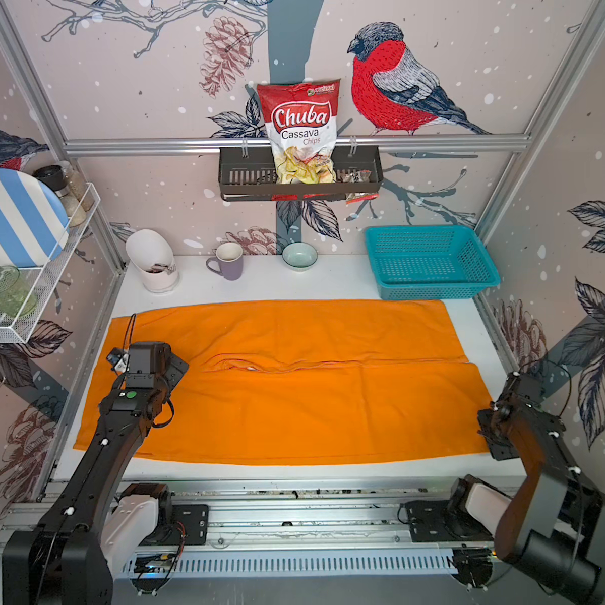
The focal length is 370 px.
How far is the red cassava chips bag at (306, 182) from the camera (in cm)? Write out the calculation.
Opposite edges: (277, 182), (336, 182)
Physical span ≈ 14.4 cm
Span in the image = 336 - 277 = 59 px
Distance from the camera = focal length * physical span / span in the image = 370 * 14.4 / 59 = 90.3 cm
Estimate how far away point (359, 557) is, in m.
0.714
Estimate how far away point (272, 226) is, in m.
1.200
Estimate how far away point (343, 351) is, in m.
1.010
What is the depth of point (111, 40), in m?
0.792
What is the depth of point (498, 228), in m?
1.127
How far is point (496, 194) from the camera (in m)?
1.065
